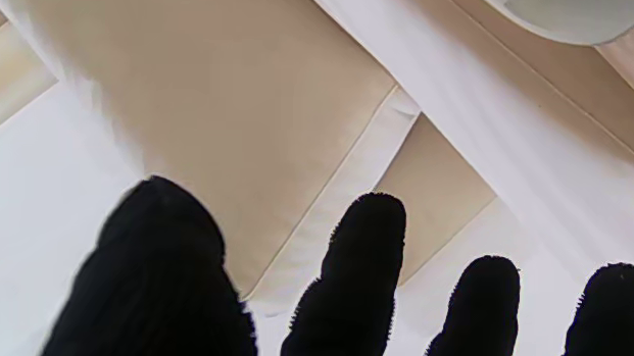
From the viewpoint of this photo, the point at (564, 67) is 17.0 inches away.
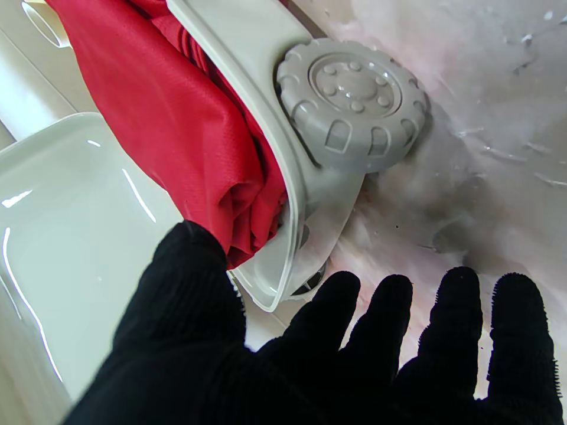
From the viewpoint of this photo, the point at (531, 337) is 3.6 inches away.
